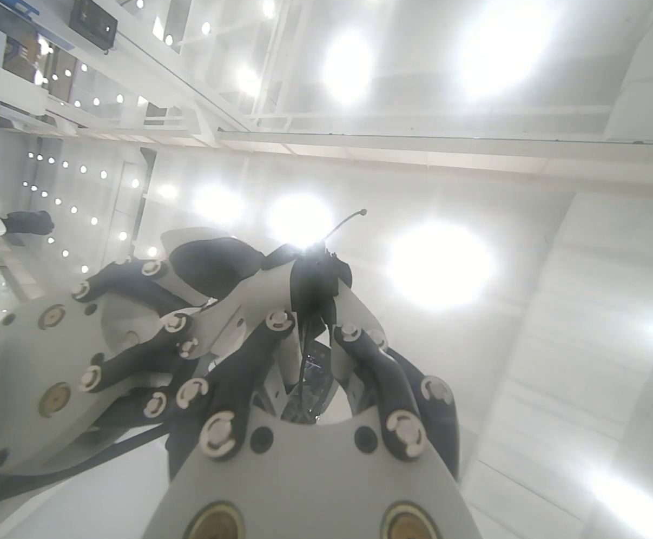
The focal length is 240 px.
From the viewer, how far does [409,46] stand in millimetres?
2815

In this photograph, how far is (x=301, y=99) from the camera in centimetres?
320.8

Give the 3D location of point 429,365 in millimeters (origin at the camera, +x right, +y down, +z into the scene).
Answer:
(985, 921, 2351)

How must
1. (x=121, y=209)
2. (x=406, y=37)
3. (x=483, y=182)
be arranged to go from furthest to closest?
1. (x=121, y=209)
2. (x=406, y=37)
3. (x=483, y=182)

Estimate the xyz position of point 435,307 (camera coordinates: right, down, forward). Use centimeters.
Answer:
(105.8, 36.8, 239.6)

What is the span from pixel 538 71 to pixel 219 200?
4100 mm

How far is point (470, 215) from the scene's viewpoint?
231.2 cm

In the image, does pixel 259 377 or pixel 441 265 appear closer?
pixel 259 377

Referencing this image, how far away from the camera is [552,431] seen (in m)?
1.769

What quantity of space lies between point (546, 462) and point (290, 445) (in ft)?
8.802

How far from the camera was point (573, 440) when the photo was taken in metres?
1.713

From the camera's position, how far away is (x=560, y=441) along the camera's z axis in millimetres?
1752

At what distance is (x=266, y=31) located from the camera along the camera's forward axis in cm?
343.6

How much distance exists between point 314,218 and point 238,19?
357.4 centimetres

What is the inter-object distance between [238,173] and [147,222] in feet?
8.185

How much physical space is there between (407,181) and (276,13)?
311.5 centimetres

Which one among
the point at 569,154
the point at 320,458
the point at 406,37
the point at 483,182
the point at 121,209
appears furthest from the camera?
the point at 121,209

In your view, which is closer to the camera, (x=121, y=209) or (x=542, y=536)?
(x=542, y=536)

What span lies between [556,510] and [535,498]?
112 millimetres

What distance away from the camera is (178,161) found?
457.4 cm

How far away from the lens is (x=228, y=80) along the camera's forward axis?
150.75 inches

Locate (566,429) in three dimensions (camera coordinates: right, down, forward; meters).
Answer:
(1.662, 1.113, 1.733)

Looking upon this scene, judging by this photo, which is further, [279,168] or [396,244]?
[279,168]
